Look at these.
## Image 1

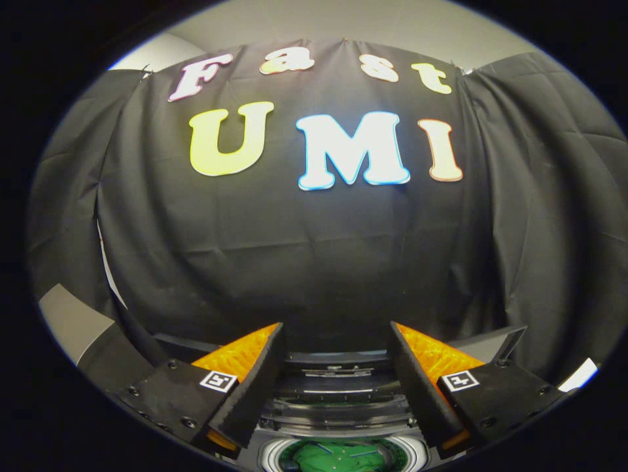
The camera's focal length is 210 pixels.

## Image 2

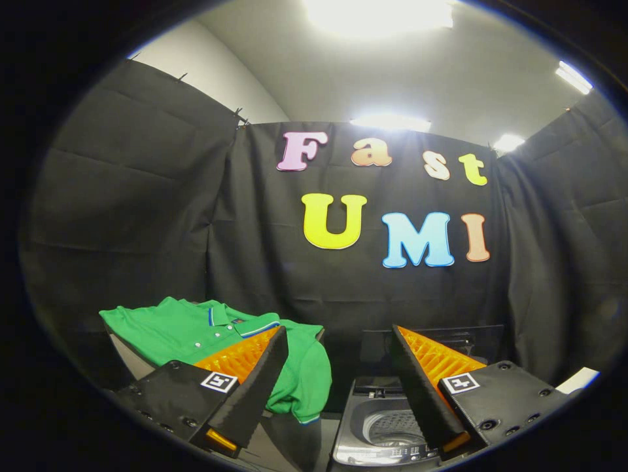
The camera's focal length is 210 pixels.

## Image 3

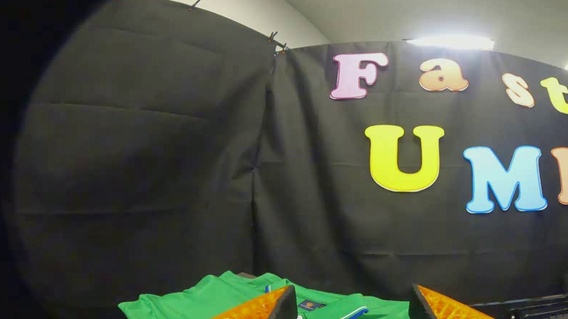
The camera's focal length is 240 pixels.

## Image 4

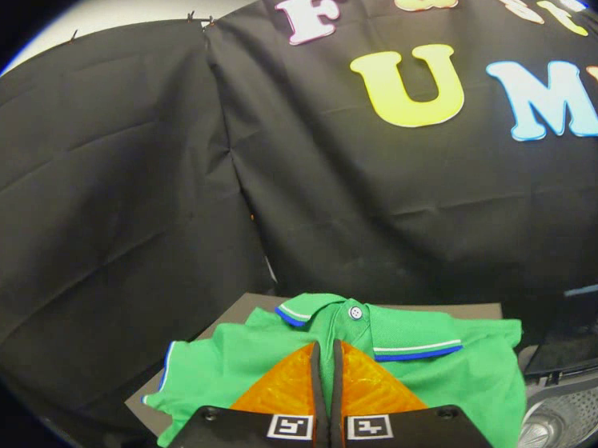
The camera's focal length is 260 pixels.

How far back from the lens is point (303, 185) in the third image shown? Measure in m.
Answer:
0.938
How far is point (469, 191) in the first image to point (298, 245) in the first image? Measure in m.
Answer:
0.678
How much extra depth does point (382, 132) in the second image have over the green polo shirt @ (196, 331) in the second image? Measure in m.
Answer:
0.881
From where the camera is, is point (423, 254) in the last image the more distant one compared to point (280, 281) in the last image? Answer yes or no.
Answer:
no
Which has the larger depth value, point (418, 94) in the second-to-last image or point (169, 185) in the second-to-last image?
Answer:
point (418, 94) in the second-to-last image
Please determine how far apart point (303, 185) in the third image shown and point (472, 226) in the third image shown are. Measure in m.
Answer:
0.694
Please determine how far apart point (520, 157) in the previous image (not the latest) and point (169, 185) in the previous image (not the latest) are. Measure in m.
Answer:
1.304
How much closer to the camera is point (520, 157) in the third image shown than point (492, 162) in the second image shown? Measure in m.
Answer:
0.415
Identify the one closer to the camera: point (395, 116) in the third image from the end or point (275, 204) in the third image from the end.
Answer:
point (275, 204) in the third image from the end
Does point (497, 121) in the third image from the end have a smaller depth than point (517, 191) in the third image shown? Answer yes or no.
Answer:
no
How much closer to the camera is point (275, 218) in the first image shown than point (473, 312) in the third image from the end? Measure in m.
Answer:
0.136
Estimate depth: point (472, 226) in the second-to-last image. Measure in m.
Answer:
0.624
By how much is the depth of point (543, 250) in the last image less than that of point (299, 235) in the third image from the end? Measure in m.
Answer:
0.497
